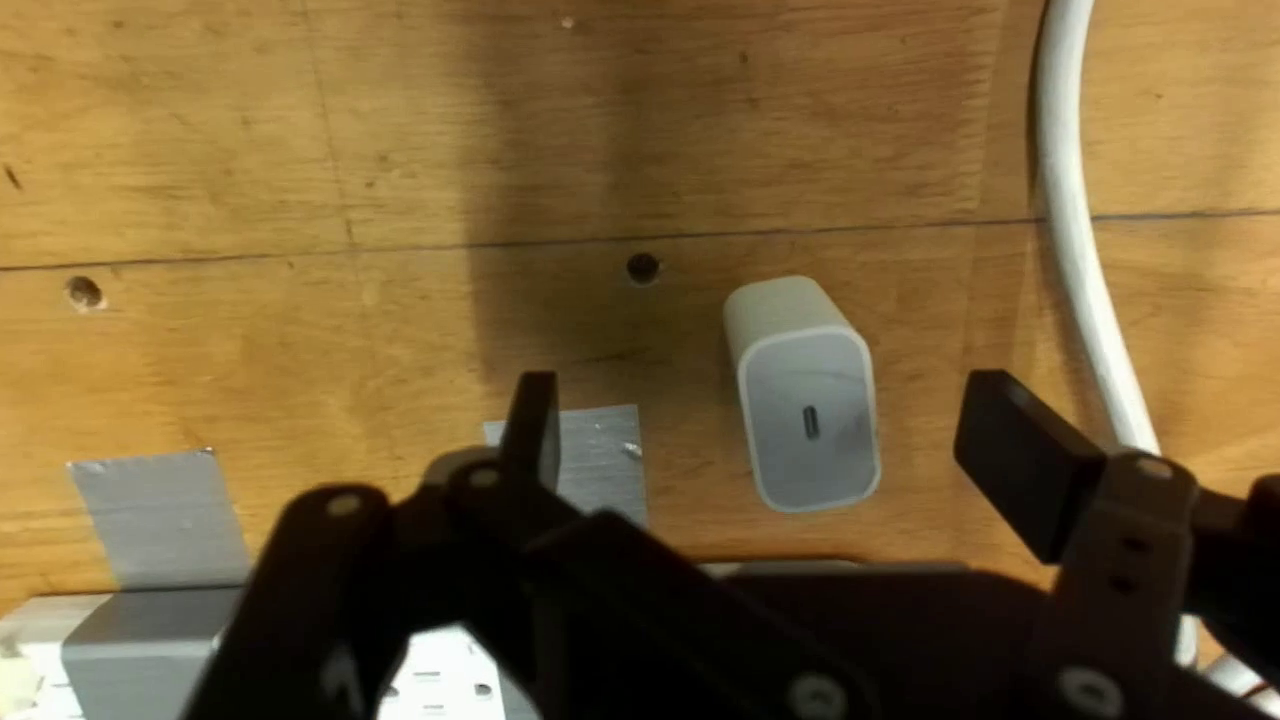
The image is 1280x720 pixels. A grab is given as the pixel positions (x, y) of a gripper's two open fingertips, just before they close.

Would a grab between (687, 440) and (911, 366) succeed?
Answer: Yes

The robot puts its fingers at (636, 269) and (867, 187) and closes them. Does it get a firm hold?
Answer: No

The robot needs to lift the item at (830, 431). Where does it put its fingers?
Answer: [[691, 391], [892, 357]]

